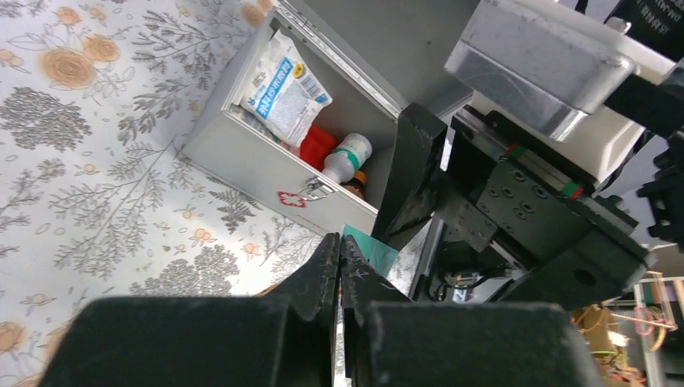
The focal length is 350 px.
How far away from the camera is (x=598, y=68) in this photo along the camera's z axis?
82mm

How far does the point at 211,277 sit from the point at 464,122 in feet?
1.031

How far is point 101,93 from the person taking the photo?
34.2cm

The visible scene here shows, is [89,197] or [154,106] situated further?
[154,106]

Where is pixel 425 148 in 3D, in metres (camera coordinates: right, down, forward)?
(0.036, -0.021, 0.152)

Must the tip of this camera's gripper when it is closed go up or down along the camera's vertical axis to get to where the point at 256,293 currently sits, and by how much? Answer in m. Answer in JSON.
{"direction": "down", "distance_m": 0.092}

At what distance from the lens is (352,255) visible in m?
0.114

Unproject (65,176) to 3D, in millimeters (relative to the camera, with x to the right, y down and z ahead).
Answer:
(-248, -19, 306)

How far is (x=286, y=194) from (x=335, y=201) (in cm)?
5.7

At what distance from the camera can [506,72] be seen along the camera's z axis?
96 mm

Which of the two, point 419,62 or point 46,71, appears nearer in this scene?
point 46,71

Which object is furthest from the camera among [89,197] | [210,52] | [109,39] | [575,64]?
[210,52]

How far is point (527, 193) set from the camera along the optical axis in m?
0.138

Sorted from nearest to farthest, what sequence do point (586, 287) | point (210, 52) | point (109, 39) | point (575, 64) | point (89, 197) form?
point (575, 64) → point (586, 287) → point (89, 197) → point (109, 39) → point (210, 52)

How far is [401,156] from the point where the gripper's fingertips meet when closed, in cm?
5.2

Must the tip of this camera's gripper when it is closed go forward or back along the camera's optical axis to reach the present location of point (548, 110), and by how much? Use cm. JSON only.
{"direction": "back", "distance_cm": 5.7}

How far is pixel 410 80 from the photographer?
47.6 centimetres

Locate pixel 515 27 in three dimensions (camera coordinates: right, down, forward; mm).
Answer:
(45, -45, 91)

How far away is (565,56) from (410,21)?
1.208ft

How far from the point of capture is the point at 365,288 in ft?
0.283

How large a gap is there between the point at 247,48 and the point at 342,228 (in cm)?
23.6

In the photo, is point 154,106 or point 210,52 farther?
point 210,52

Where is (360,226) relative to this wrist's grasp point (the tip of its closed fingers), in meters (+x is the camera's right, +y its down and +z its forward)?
(0.022, 0.018, 0.281)

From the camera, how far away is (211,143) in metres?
0.336

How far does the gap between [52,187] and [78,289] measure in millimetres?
91

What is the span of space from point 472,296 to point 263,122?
0.555 m

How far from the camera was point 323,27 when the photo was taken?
1.349 ft
